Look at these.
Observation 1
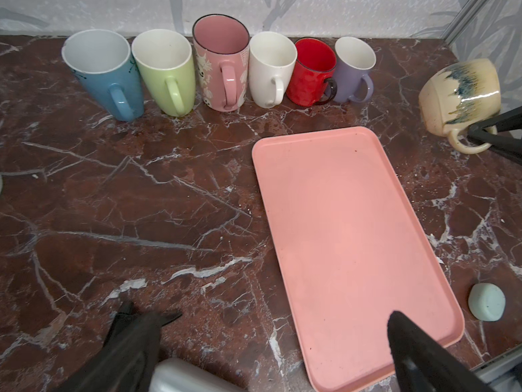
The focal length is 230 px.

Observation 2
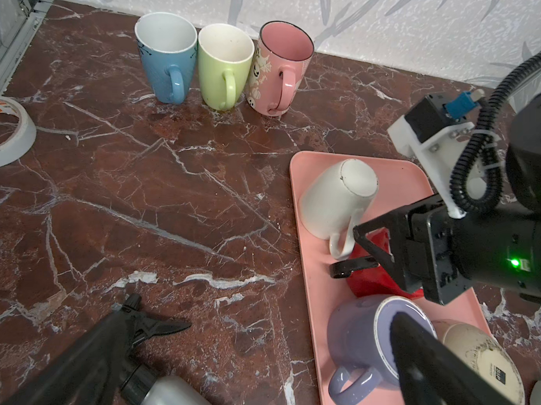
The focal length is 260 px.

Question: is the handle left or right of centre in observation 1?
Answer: left

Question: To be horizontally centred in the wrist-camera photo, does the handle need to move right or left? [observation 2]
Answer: right

